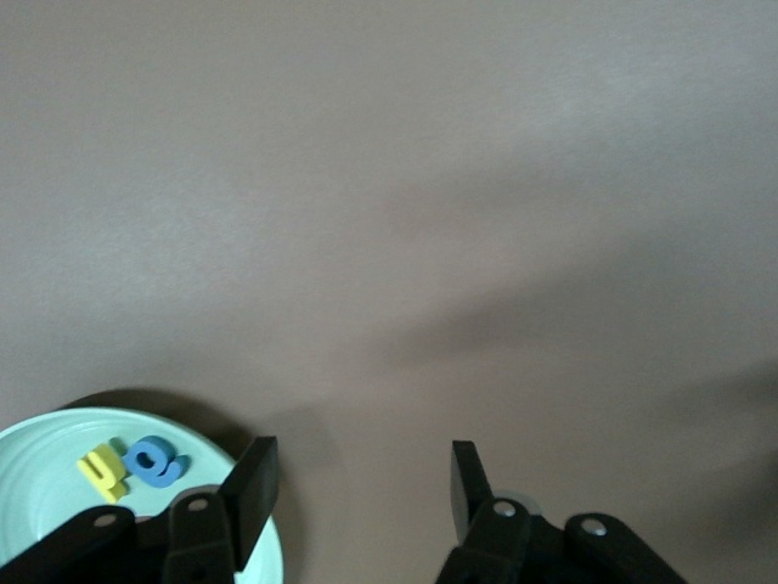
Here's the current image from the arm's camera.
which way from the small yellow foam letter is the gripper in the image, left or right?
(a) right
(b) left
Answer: a
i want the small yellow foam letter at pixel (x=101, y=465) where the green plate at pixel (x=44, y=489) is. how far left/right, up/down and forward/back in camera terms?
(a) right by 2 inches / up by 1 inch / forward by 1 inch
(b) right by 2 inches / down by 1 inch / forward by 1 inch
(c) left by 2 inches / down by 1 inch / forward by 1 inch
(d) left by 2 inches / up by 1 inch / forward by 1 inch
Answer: c
